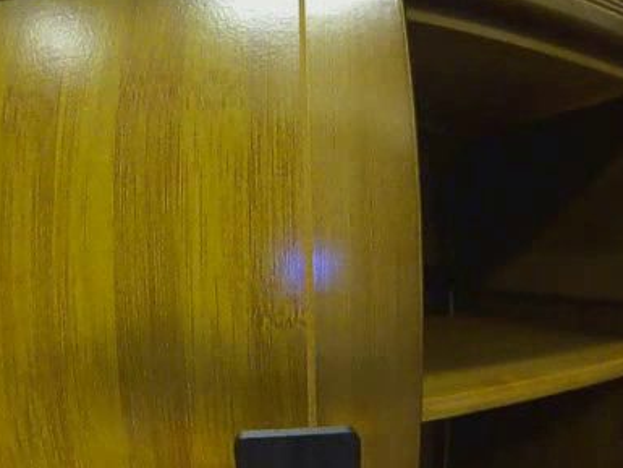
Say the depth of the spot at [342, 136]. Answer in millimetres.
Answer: about 155 mm
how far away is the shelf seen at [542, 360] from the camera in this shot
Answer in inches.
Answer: about 11.5 in
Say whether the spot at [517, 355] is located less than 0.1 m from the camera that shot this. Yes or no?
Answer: no
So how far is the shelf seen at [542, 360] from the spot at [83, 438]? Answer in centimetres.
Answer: about 26.6 cm
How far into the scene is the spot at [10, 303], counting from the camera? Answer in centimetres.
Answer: about 13.8 cm
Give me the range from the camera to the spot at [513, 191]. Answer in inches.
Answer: about 18.7 in
